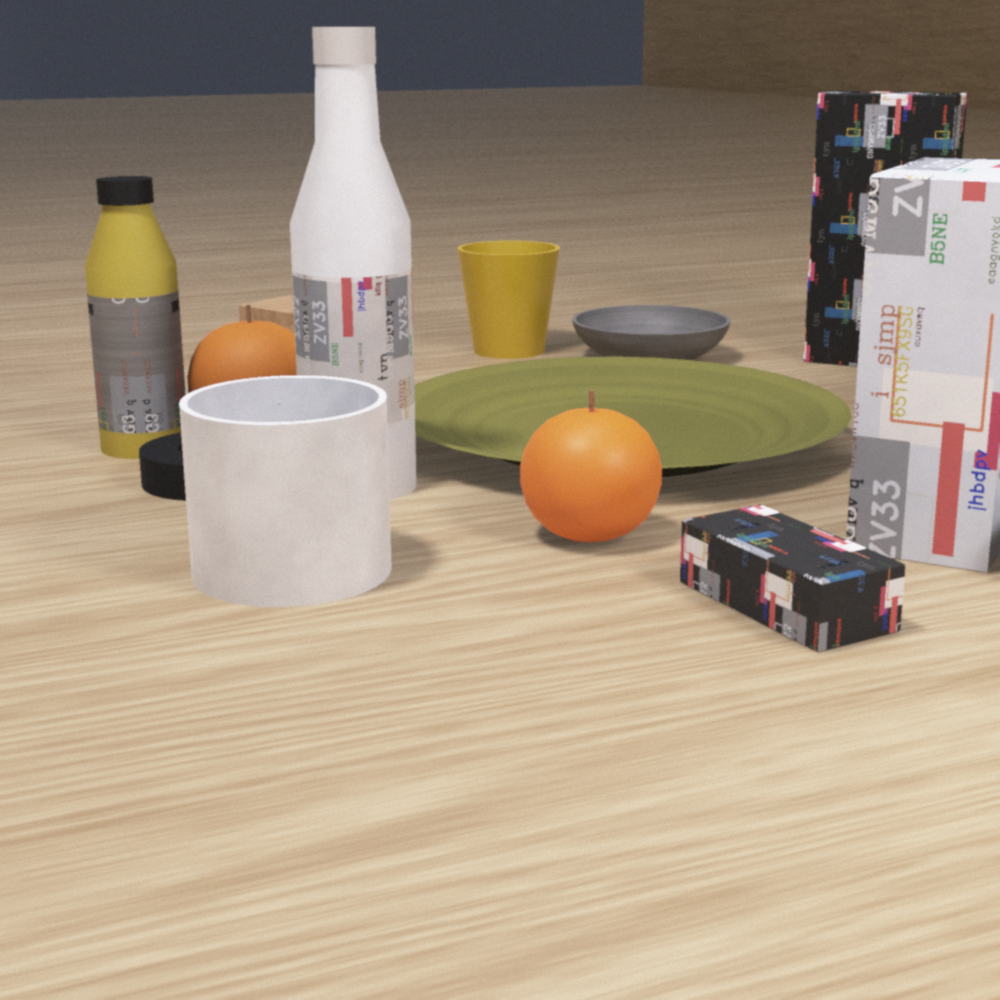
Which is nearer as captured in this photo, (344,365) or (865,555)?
(865,555)

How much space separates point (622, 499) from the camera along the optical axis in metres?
0.684

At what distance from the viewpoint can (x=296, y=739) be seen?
51.9cm

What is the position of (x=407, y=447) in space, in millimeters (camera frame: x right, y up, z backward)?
(-47, 27, -781)

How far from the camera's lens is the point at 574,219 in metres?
1.873

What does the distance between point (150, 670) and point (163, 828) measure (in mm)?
122

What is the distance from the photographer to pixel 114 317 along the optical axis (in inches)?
32.70

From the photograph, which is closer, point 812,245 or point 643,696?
point 643,696

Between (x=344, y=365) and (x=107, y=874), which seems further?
(x=344, y=365)

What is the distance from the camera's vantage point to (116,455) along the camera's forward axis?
2.809 feet

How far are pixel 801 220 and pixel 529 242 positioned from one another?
0.811 meters

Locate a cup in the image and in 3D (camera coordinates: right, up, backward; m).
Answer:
[508, 295], at (0.006, 0.145, -1.081)

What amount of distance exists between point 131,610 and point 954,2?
4.012 meters

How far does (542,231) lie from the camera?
1.768 metres

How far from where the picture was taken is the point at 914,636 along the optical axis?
0.603 m

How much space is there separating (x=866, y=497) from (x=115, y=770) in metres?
0.358

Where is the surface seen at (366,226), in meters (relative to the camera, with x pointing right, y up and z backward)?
(-0.064, 0.132, -0.734)

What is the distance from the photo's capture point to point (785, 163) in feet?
8.483
